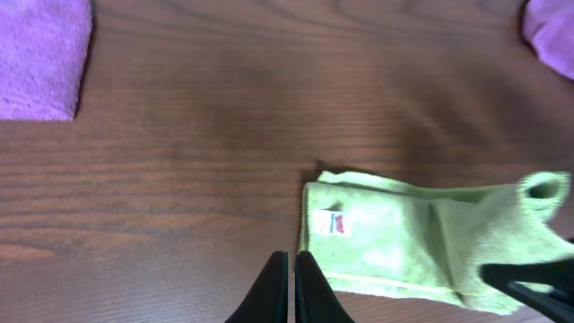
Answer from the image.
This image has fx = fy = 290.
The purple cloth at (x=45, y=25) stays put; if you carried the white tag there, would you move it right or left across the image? Left
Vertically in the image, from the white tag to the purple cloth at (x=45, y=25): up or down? Up
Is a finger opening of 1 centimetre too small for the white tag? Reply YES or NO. YES
